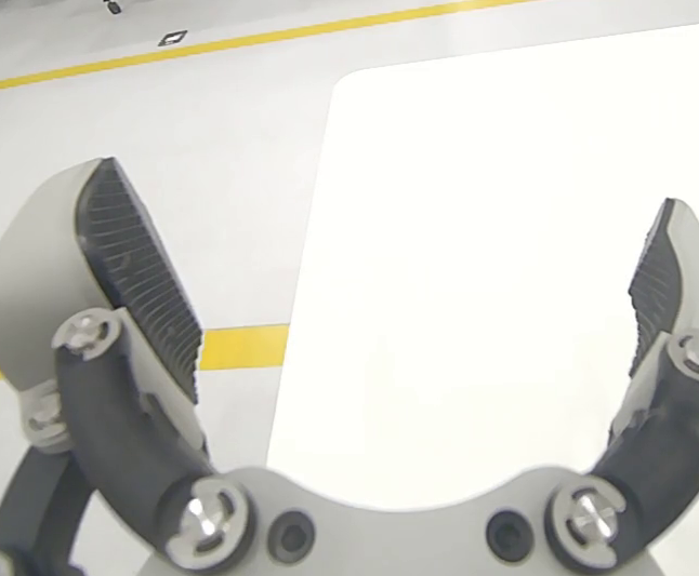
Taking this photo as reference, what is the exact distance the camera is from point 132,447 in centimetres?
7.7

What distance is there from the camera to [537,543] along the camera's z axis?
65 millimetres

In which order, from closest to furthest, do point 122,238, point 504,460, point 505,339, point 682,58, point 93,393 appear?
point 93,393, point 122,238, point 504,460, point 505,339, point 682,58

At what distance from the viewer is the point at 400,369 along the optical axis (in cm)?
31.8

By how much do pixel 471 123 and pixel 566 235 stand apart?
0.457 ft

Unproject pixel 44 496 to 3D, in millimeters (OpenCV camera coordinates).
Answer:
(-43, 29, 84)

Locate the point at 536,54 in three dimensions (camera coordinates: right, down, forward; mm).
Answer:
(178, -222, 451)

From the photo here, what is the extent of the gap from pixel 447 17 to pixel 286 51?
26.13 inches

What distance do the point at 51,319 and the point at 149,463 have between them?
0.035m

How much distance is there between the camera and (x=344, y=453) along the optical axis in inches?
11.86

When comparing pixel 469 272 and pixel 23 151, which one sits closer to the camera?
pixel 469 272

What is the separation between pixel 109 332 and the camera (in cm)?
8.8

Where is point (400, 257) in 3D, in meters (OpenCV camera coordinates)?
(0.035, -0.021, 0.360)

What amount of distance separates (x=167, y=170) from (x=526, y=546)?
1.797 m

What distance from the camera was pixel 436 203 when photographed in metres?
0.377

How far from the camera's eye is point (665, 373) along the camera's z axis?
7.9 cm

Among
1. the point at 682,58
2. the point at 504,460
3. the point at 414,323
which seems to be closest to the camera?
the point at 504,460

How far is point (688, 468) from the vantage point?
70mm

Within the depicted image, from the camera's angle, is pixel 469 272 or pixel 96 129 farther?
pixel 96 129

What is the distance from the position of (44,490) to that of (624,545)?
0.079 metres

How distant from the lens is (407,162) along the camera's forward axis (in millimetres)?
409

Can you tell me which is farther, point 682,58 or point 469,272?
point 682,58
